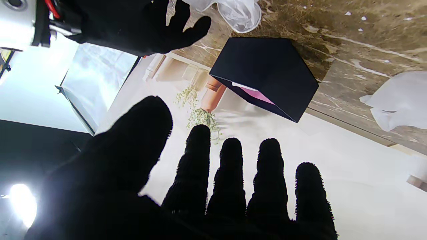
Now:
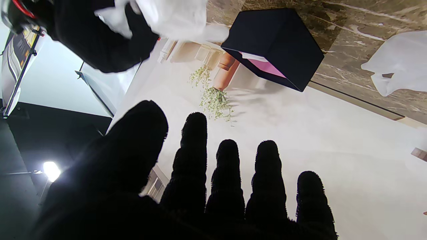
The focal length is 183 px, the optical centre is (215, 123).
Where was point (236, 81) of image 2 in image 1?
[225, 103]
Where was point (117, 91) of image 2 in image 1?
[99, 107]
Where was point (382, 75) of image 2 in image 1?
[383, 110]
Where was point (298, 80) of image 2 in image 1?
[293, 112]
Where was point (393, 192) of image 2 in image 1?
[391, 223]
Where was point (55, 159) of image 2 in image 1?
[27, 181]
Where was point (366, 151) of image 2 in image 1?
[361, 178]
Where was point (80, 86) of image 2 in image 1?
[59, 101]
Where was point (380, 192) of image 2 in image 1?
[378, 223]
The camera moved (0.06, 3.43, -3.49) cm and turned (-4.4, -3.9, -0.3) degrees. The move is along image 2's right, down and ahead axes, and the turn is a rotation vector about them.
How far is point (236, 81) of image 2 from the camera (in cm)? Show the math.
Match in image 1: (225, 103)
Lens distortion: small
Corrected for the turn = (225, 103) rotated by (4.4, 3.9, 0.3) degrees = (238, 89)
Shift in y = 89 - 81 = 8 px, too small to triangulate
Depth ≈ 72.6 cm
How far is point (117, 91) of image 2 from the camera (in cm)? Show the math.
Match in image 1: (99, 107)
Lens distortion: small
Corrected for the turn = (99, 107) rotated by (4.4, 3.9, 0.3) degrees = (115, 93)
Shift in x = 115 - 117 = -2 px, too small to triangulate
Depth ≈ 181.0 cm
